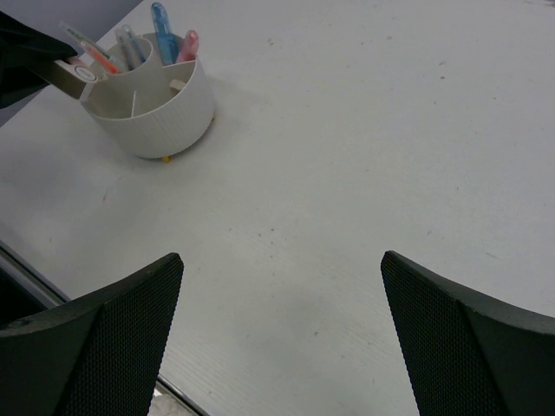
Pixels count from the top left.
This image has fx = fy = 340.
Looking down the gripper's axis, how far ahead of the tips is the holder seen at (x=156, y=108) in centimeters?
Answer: 27
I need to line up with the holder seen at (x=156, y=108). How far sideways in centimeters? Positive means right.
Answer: -15
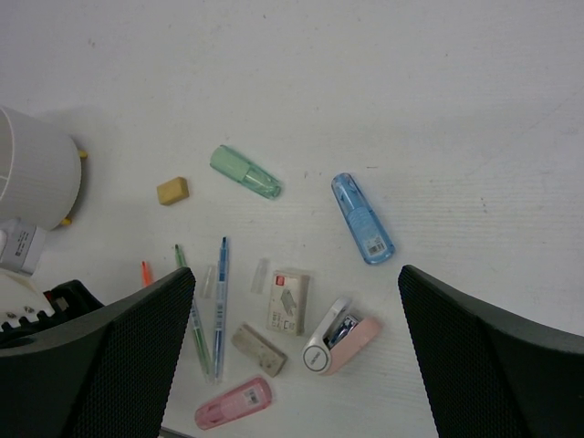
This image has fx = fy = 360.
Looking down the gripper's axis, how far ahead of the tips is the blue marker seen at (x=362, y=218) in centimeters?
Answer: 12
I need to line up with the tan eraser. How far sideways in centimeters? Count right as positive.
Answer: -14
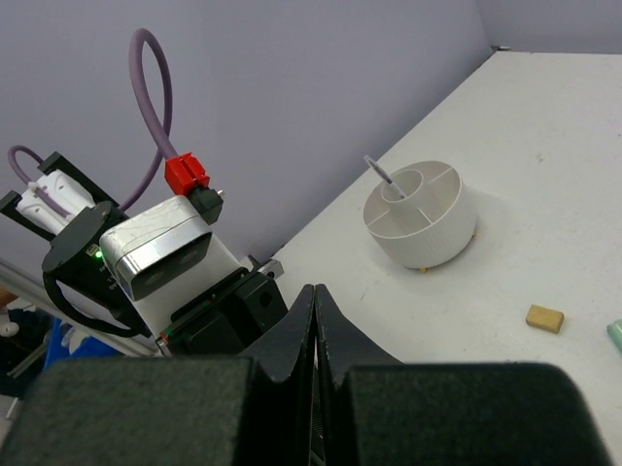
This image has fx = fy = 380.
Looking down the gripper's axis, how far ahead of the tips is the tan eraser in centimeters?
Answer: 12
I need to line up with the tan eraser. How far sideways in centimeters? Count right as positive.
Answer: 25
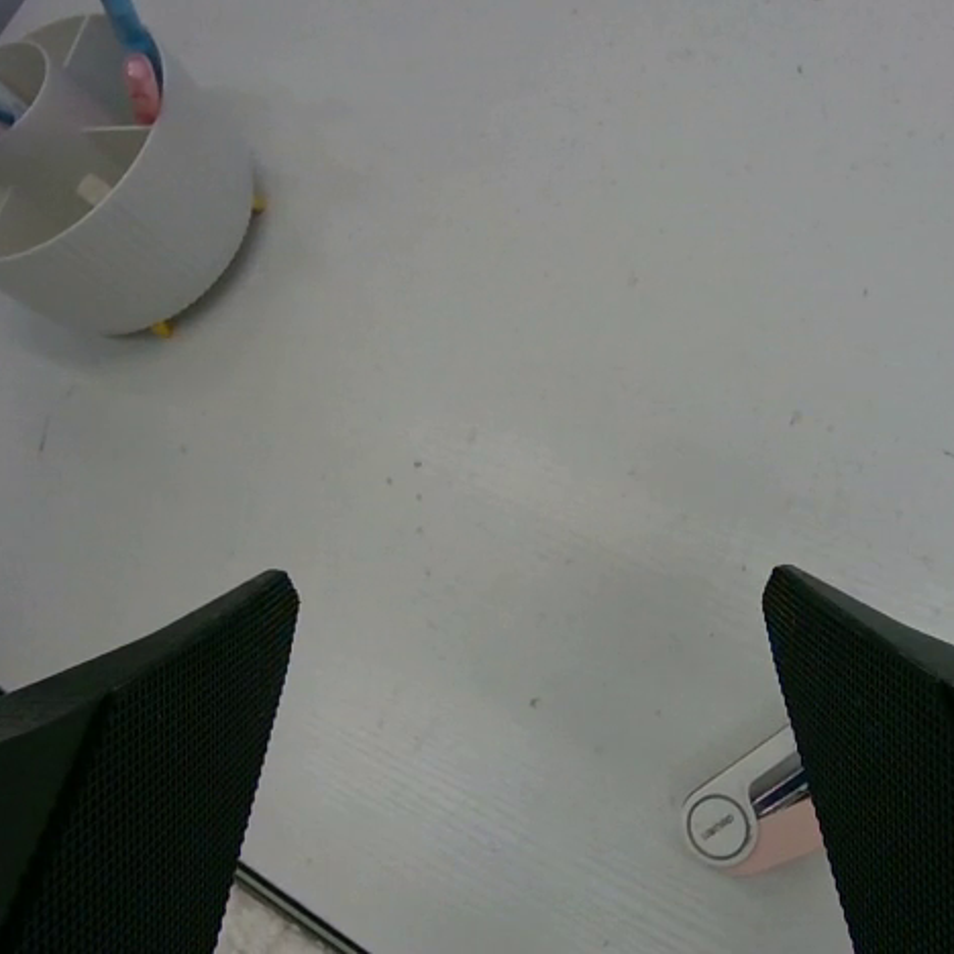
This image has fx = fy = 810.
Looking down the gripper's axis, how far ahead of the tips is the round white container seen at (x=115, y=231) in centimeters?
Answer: 24
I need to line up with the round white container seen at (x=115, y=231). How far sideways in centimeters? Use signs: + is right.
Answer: -19
